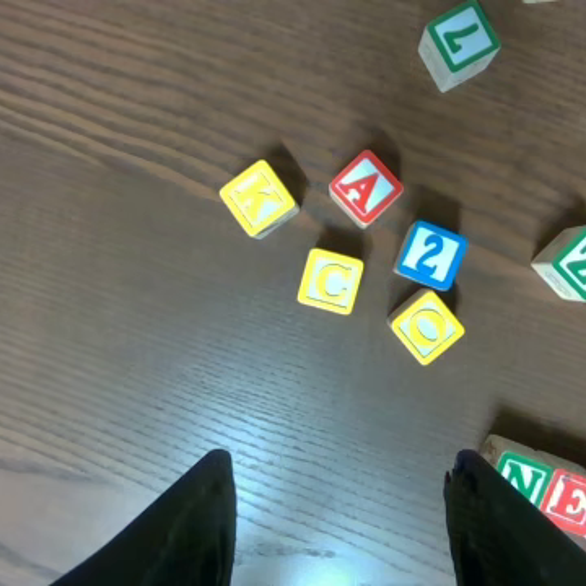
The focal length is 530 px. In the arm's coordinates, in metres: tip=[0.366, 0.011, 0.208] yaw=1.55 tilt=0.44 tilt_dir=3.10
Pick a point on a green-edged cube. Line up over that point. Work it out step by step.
Green-edged cube: pixel (577, 262)
Spot straight below the gripper: (329, 344)
Error right in the picture: about 0.130 m
Error up in the picture: about 0.048 m
Picture right, in the arm's axes = (cos(yaw), sin(yaw)) = (cos(1.55), sin(1.55)) = (0.021, 1.000)
Picture up, in the arm's axes = (-sin(yaw), cos(yaw)) = (-1.000, 0.021)
Move = error right * picture right + error up * picture up = 0.130 * (0.021, 1.000) + 0.048 * (-1.000, 0.021) = (-0.045, 0.131) m
Goal = tip + move = (0.366, 0.011) + (-0.045, 0.131) = (0.321, 0.142) m
Length of the move = sqrt((-0.045)^2 + 0.131^2) = 0.139 m
Lined up before moving (within 0.02 m)? 0.139 >= 0.02, so no
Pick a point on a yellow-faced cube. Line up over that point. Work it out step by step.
Yellow-faced cube: pixel (427, 327)
Spot straight below the gripper: (329, 344)
Error right in the picture: about 0.052 m
Error up in the picture: about 0.013 m
Picture right, in the arm's axes = (cos(yaw), sin(yaw)) = (cos(1.55), sin(1.55)) = (0.021, 1.000)
Picture up, in the arm's axes = (-sin(yaw), cos(yaw)) = (-1.000, 0.021)
Move = error right * picture right + error up * picture up = 0.052 * (0.021, 1.000) + 0.013 * (-1.000, 0.021) = (-0.012, 0.052) m
Goal = tip + move = (0.366, 0.011) + (-0.012, 0.052) = (0.354, 0.063) m
Length of the move = sqrt((-0.012)^2 + 0.052^2) = 0.053 m
Lined up before moving (within 0.02 m)? 0.053 >= 0.02, so no
